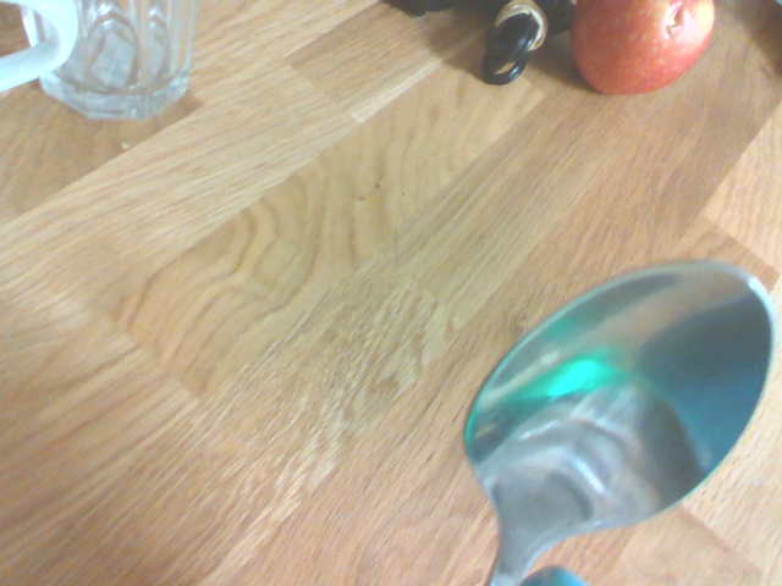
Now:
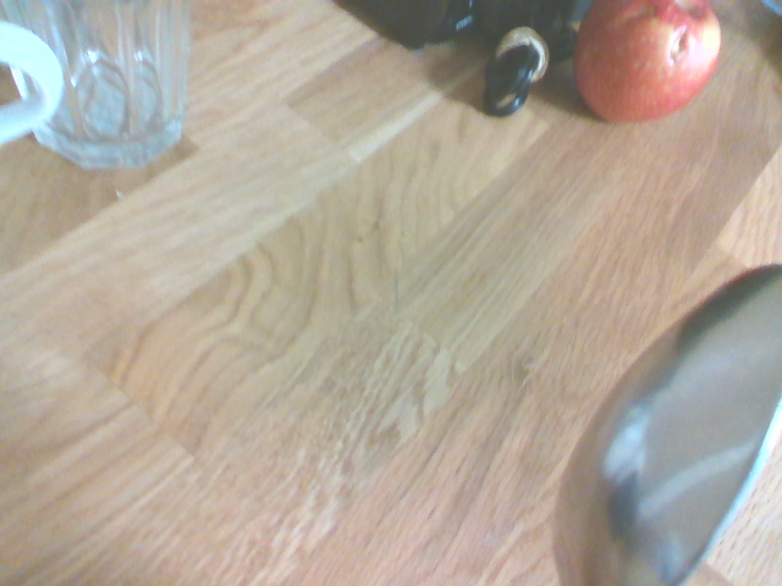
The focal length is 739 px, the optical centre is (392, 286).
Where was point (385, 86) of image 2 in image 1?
[386, 50]
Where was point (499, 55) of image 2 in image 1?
[498, 24]
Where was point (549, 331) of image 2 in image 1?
[543, 291]
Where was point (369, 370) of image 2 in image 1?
[369, 323]
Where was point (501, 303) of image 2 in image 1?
[497, 263]
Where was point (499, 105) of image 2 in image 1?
[497, 73]
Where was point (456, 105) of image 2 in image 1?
[455, 72]
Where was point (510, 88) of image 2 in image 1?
[509, 56]
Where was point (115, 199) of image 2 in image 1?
[120, 150]
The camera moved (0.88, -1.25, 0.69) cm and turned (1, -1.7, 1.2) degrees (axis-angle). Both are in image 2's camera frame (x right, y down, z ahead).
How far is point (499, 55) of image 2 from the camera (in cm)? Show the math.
In image 1: (498, 24)
Lens distortion: small
Corrected for the turn = (498, 24) rotated by (-1, 1.7, -1.2) degrees = (514, 35)
Parallax in y = 35 - 55 = -20 px
Pixels from centre = 35 - 286 = -251 px
Depth = (focal length × move down - pixels from centre × move ahead) / parallax = (739 × (-1.25) - (-251) × 0.69) / (-20) = (-923.75 - (-173.19)) / (-20) = -750.56 / (-20) = 37.5 cm
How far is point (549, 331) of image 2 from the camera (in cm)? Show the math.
In image 1: (543, 291)
Lens distortion: small
Corrected for the turn = (543, 291) rotated by (-1, 1.7, -1.2) degrees = (566, 301)
Parallax in y = 301 - 331 = -30 px
Pixels from centre = 301 - 286 = 15 px
Depth = (focal length × move down - pixels from centre × move ahead) / parallax = (739 × (-1.25) - 15 × 0.69) / (-30) = (-923.75 - 10.35) / (-30) = -934.1 / (-30) = 31.1 cm
